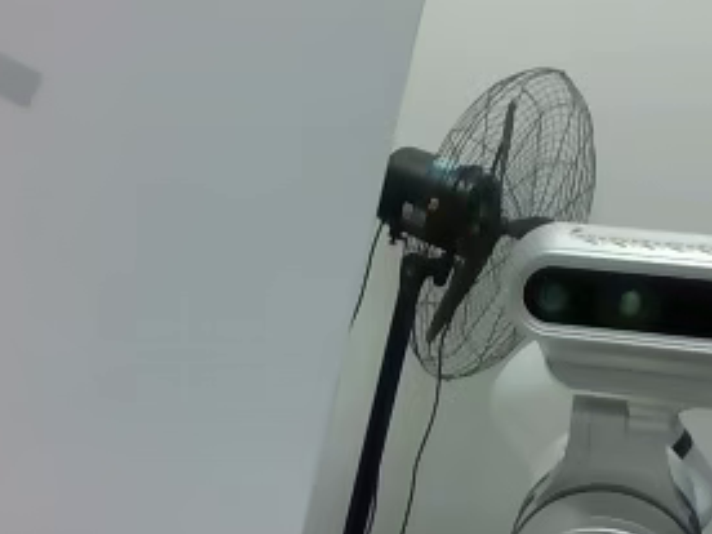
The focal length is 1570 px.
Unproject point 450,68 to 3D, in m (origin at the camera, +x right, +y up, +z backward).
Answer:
(0.135, 0.285, -2.265)

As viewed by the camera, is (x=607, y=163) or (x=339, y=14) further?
(x=607, y=163)

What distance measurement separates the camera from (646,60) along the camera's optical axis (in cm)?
226.8

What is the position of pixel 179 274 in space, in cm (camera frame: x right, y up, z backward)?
(-9.2, -0.4, -81.8)

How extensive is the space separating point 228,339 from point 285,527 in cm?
10.6

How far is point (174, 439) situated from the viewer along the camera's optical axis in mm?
825

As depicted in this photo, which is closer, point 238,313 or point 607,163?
point 238,313

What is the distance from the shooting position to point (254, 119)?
812mm

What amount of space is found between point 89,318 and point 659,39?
1.595 m

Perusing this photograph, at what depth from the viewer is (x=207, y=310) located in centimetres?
82.0

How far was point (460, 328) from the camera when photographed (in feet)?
7.493

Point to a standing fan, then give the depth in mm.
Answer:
(506,189), 2278 mm

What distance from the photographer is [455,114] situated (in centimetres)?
227.2

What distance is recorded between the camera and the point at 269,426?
827 mm

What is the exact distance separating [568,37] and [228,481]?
1544 mm

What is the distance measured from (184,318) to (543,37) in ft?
5.006

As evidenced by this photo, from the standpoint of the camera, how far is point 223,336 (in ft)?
2.696

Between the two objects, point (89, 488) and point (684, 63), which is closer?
point (89, 488)
